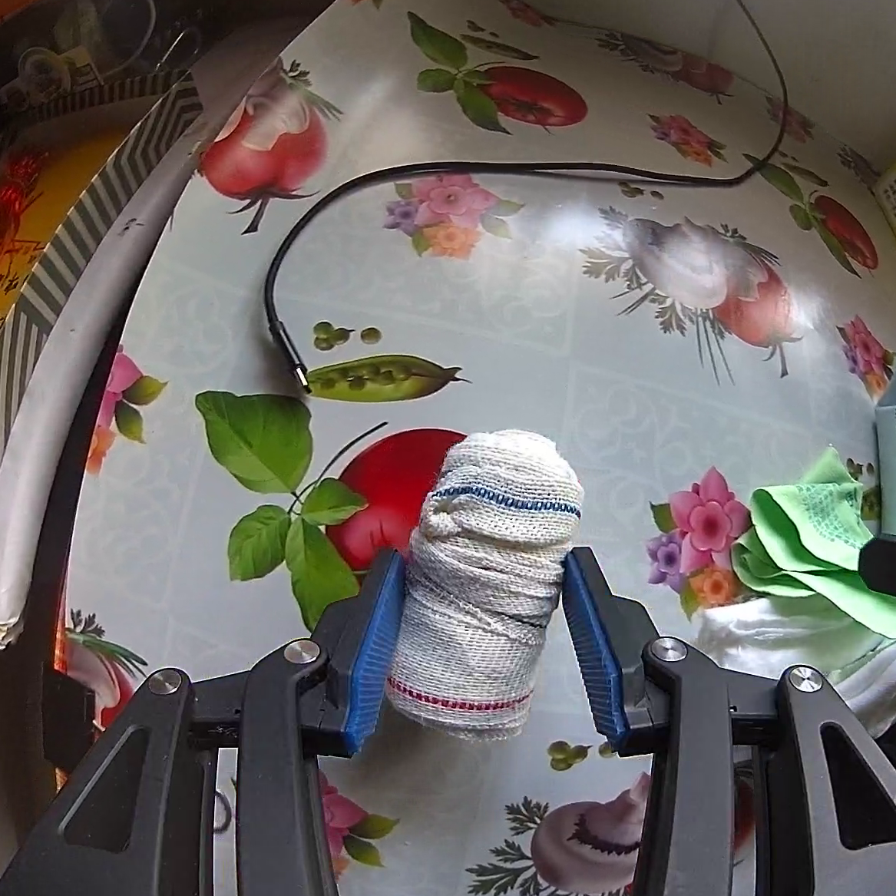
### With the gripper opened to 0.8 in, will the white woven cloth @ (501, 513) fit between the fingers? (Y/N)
N

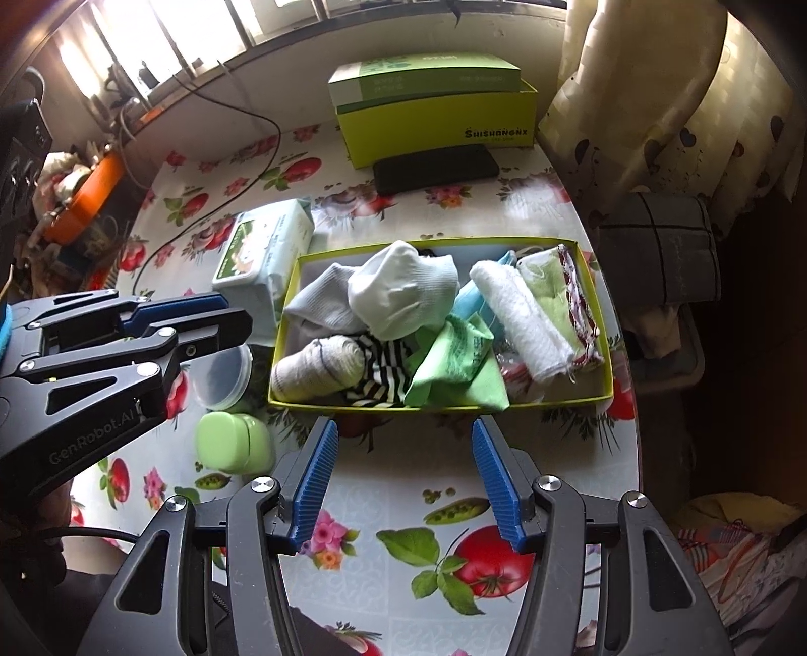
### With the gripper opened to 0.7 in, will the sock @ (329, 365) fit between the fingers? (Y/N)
N

